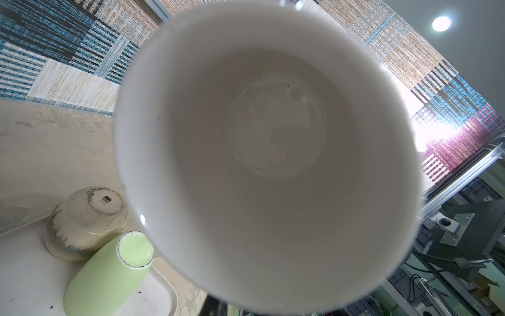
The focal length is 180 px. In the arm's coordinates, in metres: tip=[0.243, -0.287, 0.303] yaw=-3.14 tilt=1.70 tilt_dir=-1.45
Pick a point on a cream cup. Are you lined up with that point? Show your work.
Cream cup: at (85, 221)
Going straight down, the gripper lands: below the image
Error right in the image ≈ -0.113 m
Error up in the image ≈ 0.148 m
Image right, in the arm's axes = (cos(yaw), sin(yaw)) = (cos(-3.14), sin(-3.14)) = (-1.000, -0.002)
Image up, in the arm's axes = (-sin(yaw), cos(yaw)) = (0.002, -1.000)
Move = error right × image right + error up × image up = -0.113 × (-1.000, -0.002) + 0.148 × (0.002, -1.000) = (0.113, -0.148) m
Goal = tip + move = (0.243, -0.287) + (0.113, -0.148) = (0.356, -0.435) m
Length of the move = √(0.113² + (-0.148)²) = 0.186 m
Lined up (within 0.02 m)? 0.186 ≥ 0.02, so no
